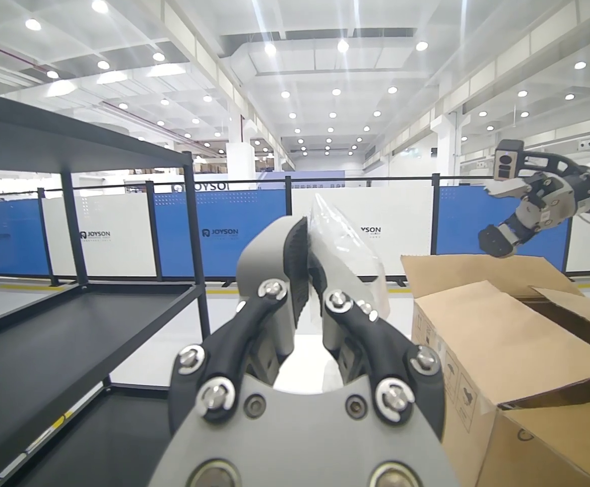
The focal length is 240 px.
1. From the viewpoint of this shot, is the spot at pixel (544, 177) under 0.6 meters away? (yes/no)
yes
2. please estimate depth for the spot at pixel (133, 198)
Use m. Number only.
2.57
3. For this photo, is the spot at pixel (460, 405) or the spot at pixel (382, 193) closer to the camera?
spot at pixel (460, 405)
4. which one closer to camera, the spot at pixel (128, 302) or the spot at pixel (464, 197)?
spot at pixel (128, 302)
5. What's the depth to the spot at pixel (167, 227)? Use m. Number only.
2.60
6. what's the real distance the spot at pixel (167, 227) to the spot at pixel (382, 193)
Use m. Number only.
2.26
